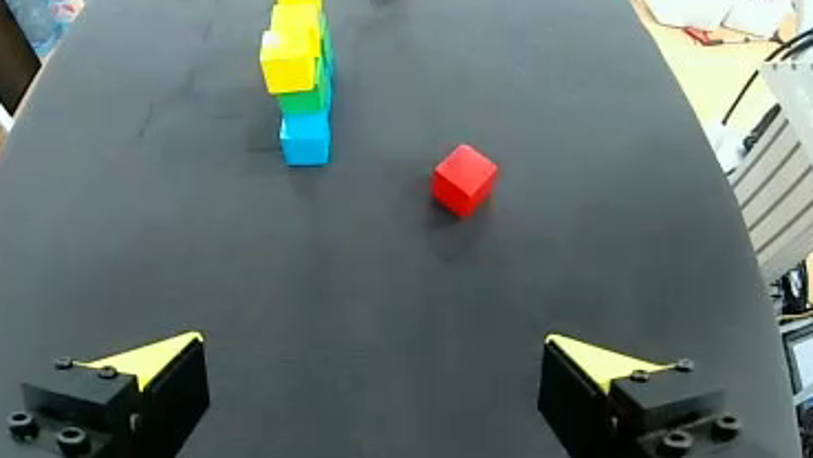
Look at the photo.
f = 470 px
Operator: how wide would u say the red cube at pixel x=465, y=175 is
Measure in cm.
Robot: 3.6
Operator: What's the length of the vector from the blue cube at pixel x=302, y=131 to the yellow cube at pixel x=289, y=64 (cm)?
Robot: 5.3
